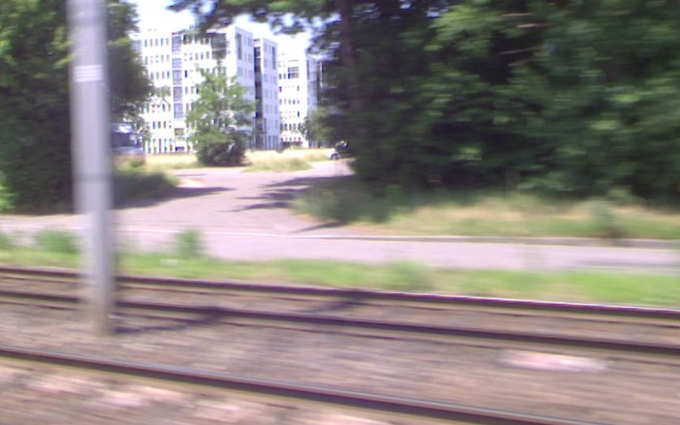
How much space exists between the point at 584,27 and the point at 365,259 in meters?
6.85

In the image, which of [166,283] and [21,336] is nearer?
[21,336]

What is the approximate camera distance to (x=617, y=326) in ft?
26.0

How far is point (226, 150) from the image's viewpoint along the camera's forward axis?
188 feet

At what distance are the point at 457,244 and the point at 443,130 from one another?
4913 mm

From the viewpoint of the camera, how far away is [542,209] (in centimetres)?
1745

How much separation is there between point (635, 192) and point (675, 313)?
33.3ft

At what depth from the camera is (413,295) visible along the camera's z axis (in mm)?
8767

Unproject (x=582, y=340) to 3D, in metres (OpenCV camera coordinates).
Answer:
(1.97, 1.00, 7.44)

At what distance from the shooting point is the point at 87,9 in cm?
703

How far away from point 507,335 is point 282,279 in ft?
13.7

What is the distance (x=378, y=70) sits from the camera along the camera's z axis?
20434mm

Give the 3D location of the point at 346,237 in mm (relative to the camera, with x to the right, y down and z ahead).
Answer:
(99, 472, 17328)

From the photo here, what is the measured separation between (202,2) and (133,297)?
15559 millimetres

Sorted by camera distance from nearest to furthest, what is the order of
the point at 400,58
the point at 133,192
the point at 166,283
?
1. the point at 166,283
2. the point at 400,58
3. the point at 133,192

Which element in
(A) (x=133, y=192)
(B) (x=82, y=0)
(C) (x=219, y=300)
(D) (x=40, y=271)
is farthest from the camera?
(A) (x=133, y=192)

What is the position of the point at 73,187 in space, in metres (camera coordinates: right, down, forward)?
(-8.53, -0.76, 26.53)

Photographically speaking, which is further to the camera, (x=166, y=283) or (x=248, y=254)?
(x=248, y=254)

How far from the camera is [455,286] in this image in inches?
383

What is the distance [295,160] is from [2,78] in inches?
986

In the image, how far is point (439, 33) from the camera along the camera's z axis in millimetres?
19093

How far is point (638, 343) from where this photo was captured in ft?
23.8

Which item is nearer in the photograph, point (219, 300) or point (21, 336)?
point (21, 336)
